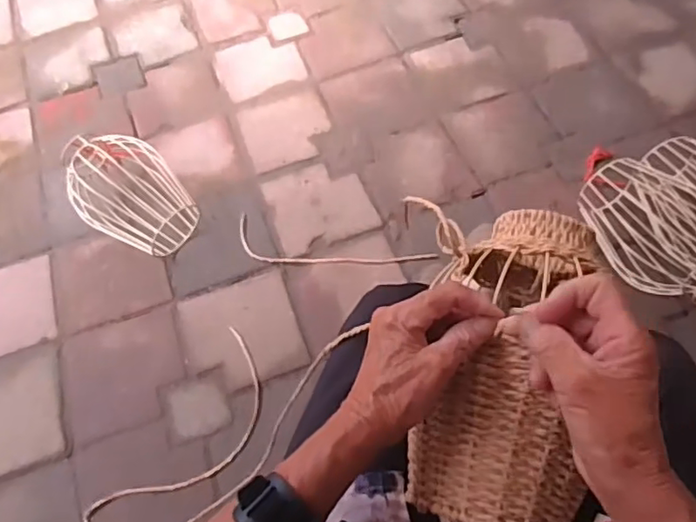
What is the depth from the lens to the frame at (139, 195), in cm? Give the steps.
Edge pixels: (62, 155), (199, 219)
True size across the line of sight ≈ 27.7 cm
Size in pixels = sqrt((199 - 62)^2 + (219 - 155)^2) = 151 px
Focal length ≈ 600 px
Distance from the camera = focal length * true size / size in pixels = 600 * 27.7 / 151 = 110.1 cm
